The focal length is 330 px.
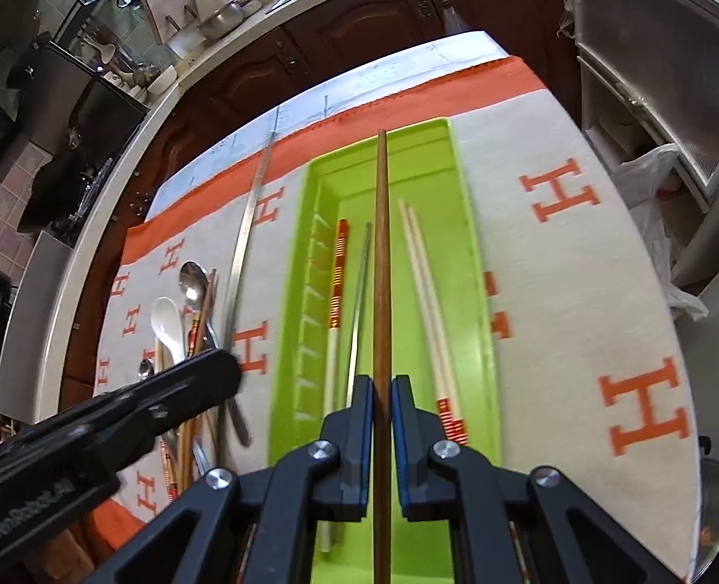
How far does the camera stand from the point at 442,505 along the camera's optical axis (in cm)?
6.2

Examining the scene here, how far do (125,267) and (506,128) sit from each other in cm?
57.5

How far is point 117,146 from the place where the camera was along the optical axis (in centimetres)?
70.4

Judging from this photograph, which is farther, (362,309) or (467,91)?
(467,91)

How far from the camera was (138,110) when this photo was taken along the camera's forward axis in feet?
2.178

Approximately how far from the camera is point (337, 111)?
1.174 feet

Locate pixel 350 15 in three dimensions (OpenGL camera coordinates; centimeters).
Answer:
(-3.4, 66.7, -58.9)

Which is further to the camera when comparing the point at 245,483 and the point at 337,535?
the point at 337,535

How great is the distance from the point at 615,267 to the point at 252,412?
0.855 ft

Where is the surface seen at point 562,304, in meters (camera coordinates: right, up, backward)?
(0.112, -0.006, -0.158)

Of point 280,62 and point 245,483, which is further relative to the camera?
point 280,62

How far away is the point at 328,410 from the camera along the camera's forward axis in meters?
0.192

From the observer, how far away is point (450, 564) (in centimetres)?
12.5

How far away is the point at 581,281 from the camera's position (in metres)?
0.156

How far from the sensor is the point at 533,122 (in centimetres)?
21.4

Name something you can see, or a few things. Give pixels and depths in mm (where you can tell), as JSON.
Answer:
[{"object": "brown wooden chopstick", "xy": [381, 251], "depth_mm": 137}, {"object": "green tray", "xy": [466, 229]}]

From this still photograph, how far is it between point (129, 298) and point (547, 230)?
0.527 meters

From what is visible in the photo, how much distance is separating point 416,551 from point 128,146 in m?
0.893
